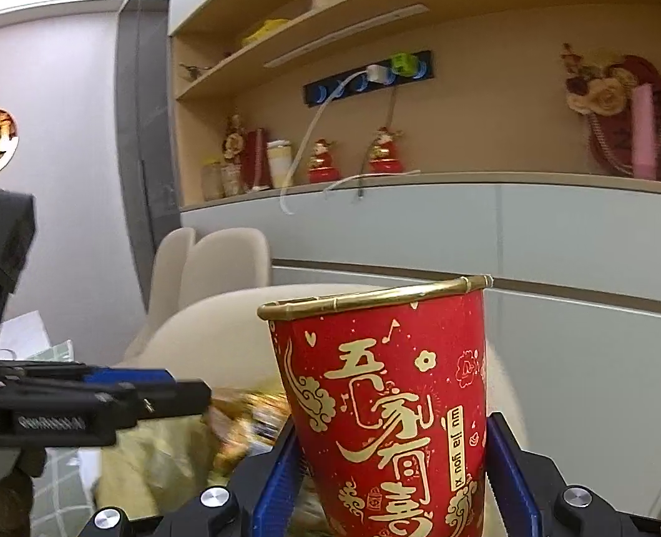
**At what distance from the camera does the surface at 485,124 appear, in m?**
Around 0.877 m

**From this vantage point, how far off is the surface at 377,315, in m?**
Around 0.080 m

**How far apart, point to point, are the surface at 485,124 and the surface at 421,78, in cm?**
Around 22.9 cm

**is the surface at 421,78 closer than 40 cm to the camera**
Nope

